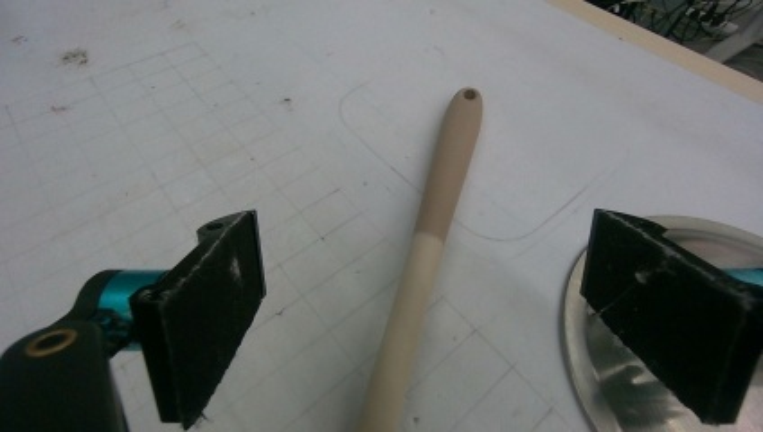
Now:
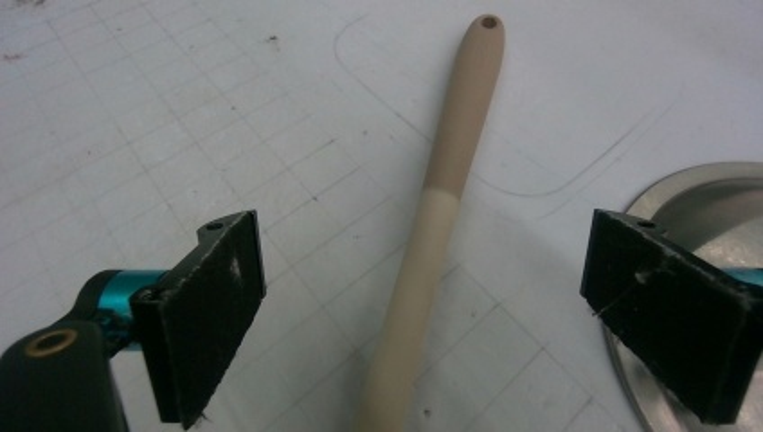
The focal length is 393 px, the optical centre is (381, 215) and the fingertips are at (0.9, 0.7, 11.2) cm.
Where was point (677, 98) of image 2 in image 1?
[623, 161]
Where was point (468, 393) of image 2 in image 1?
[450, 403]
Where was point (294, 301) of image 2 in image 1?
[304, 325]
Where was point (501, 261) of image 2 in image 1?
[478, 294]
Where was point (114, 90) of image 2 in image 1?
[148, 140]
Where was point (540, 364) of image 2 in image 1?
[510, 380]
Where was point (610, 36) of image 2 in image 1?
[569, 108]
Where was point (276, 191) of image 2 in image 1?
[289, 231]
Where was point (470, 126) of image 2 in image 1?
[453, 181]
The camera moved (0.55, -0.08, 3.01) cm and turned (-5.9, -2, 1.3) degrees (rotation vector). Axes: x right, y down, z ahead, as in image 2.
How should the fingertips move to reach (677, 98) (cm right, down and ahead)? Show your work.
Same point in image 1: (623, 161)
Lens distortion: small
Corrected for the turn = (623, 161) rotated by (5.9, 2, -1.3) degrees = (646, 111)
Shift in x = 646 - 677 = -31 px
Pixels from centre = 646 - 381 = 265 px
Depth = (focal length * move right - pixels from centre * move ahead) / shift = (393 * 0.55 - 265 * 3.01) / (-31) = (216.15 - 797.65) / (-31) = -581.5 / (-31) = 18.8 cm
Right of the camera ≈ 14.4 cm
Down from the camera ≈ -5.7 cm
Offset = (right, down, depth) - fingertips = (14.4, -5.7, 18.8) - (0.9, 0.7, 11.2) = (13.5, -6.4, 7.6) cm
Between the fingers? no
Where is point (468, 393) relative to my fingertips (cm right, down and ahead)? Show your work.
Same point in image 1: (450, 403)
Lens distortion: small
Corrected for the turn = (450, 403) rotated by (5.9, 2, -1.3) degrees = (465, 355)
Shift in y = 355 - 393 = -38 px
Pixels from centre = 355 - 215 = 140 px
Depth = (focal length * move down - pixels from centre * move ahead) / shift = (393 * (-0.08) - 140 * 3.01) / (-38) = (-31.44 - 421.4) / (-38) = -452.84 / (-38) = 11.9 cm
Right of the camera = (x - centre x) * depth / focal length = (468 - 381) * 11.9 / 393 = 2.6 cm
Down from the camera = (y - centre y) * depth / focal length = (393 - 215) * 11.9 / 393 = 5.4 cm
Offset = (right, down, depth) - fingertips = (2.6, 5.4, 11.9) - (0.9, 0.7, 11.2) = (1.7, 4.7, 0.7) cm
Between the fingers? no
